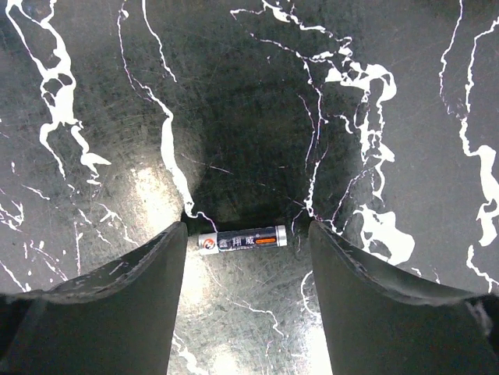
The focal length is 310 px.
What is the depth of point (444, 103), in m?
0.134
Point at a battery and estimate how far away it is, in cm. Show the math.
Location: (270, 236)
Edges: (199, 245), (285, 235)
Size in pixels = sqrt((285 - 199)^2 + (245 - 235)^2) = 87 px
Physical size: about 4.1 cm
Depth = focal length * physical size / size in pixels = 310 * 4.1 / 87 = 14.6 cm
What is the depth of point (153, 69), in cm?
13.0
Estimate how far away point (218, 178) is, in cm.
14.5
